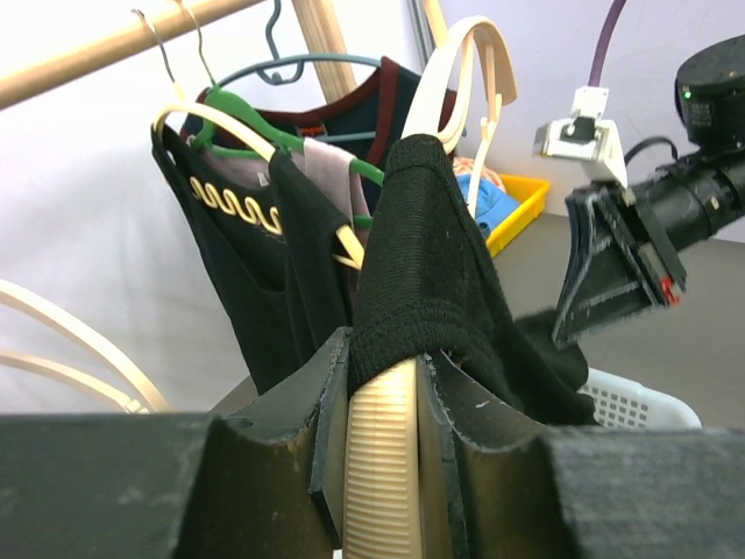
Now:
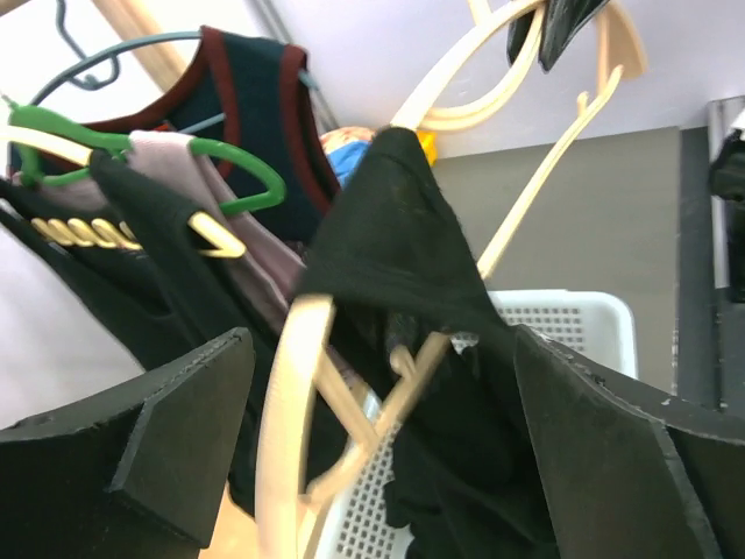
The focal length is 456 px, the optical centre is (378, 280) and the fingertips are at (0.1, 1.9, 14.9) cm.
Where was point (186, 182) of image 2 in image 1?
[337, 192]
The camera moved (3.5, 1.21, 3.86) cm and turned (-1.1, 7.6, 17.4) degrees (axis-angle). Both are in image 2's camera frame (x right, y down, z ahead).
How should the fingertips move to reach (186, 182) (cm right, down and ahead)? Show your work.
Match in image 1: (337, 192)
Lens distortion: small
With the camera's turn undone = (337, 192) rotated by (1.1, -7.6, -17.4) degrees = (249, 207)
Disparity in x = 249 − 186 = 63 px
Pixels from centre = 249 − 378 = -129 px
Depth = (focal length × move right − pixels from centre × move ahead) ÷ disparity = (456 × 3.5 − (-129) × 3.86) ÷ 63 = (1596 − (-497.94)) ÷ 63 = 2093.94 ÷ 63 = 33.2 cm
Right of the camera = (x − centre x) × depth ÷ focal length = (186 − 378) × 33.2 ÷ 456 = -14.0 cm
Down from the camera = (y − centre y) × depth ÷ focal length = (182 − 280) × 33.2 ÷ 456 = -7.1 cm
Offset = (right, down, depth) − fingertips = (-14.0, -7.1, 33.2) − (0.1, 1.9, 14.9) = (-14.1, -9.0, 18.3) cm
Between the fingers? no
